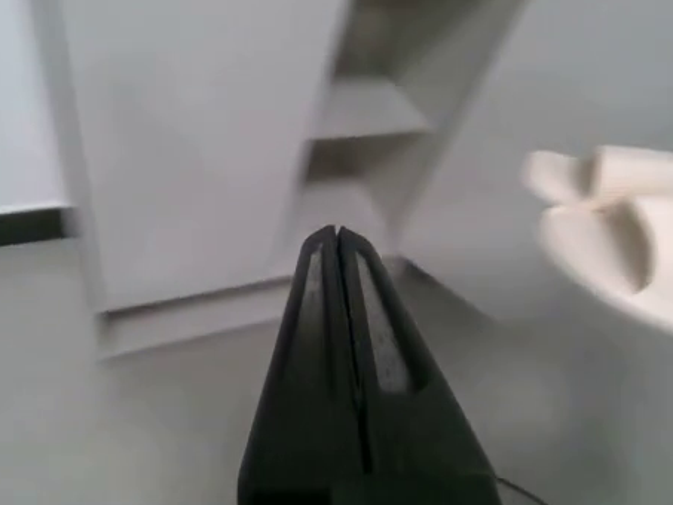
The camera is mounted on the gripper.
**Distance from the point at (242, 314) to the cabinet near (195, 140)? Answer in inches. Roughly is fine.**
That's roughly 12 inches.

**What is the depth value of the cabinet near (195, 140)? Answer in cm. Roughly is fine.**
Close to 41 centimetres.

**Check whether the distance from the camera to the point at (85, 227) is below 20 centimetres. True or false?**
False

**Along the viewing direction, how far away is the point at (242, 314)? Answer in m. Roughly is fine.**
Close to 0.66 metres.

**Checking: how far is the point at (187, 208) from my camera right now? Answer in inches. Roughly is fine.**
It's 18 inches away.

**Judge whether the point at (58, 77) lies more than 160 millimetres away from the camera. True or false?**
True

